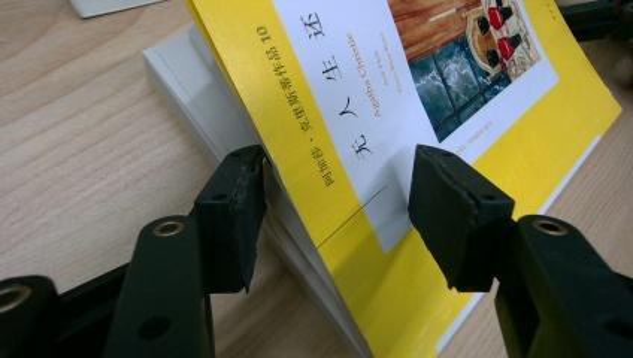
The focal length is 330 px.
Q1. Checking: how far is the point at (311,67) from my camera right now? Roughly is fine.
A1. 109 millimetres

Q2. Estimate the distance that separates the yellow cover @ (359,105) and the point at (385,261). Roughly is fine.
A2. 56 millimetres

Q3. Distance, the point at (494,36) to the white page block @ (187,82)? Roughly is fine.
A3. 148 millimetres

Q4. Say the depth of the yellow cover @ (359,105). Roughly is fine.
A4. 117 millimetres

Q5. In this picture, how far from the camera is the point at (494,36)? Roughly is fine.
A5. 161 millimetres

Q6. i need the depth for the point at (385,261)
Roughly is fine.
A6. 113 millimetres

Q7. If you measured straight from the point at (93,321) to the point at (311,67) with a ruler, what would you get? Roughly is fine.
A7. 90 millimetres

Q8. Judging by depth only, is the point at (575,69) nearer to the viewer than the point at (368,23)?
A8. no

